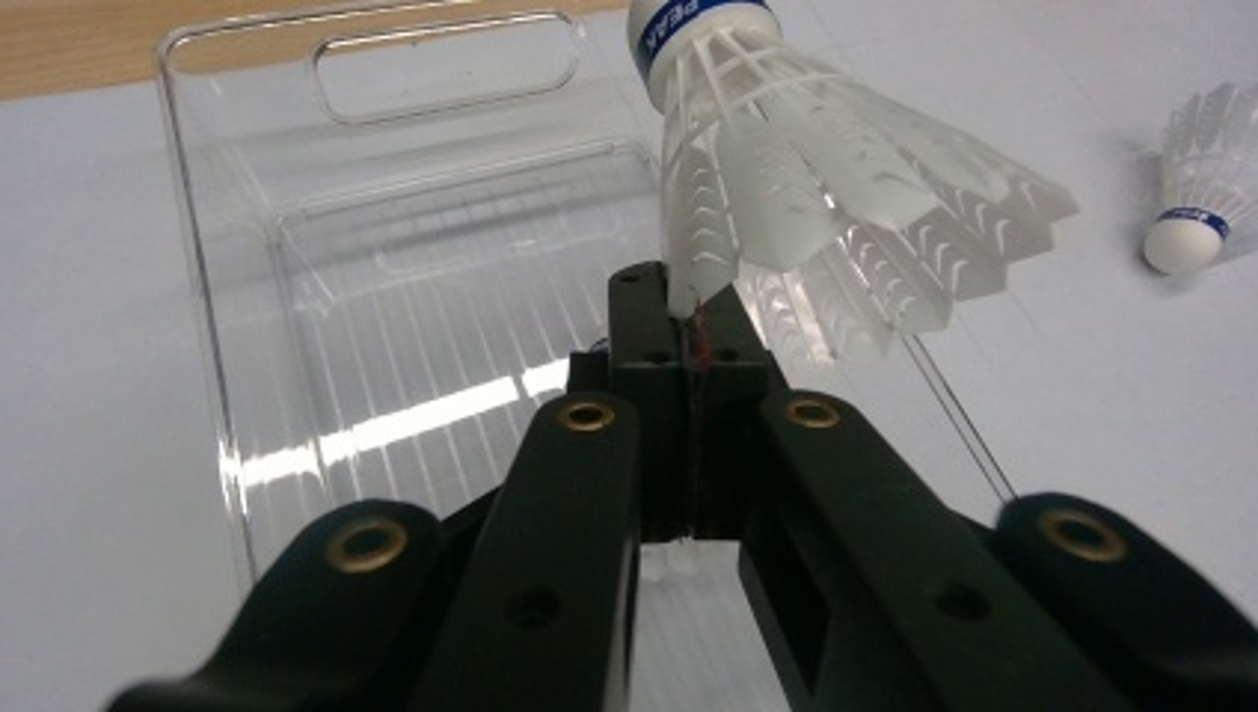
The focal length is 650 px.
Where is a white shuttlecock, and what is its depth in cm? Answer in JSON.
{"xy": [1212, 132], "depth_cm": 27.9}
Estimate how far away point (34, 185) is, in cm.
22.6
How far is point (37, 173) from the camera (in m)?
0.228
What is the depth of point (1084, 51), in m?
0.353
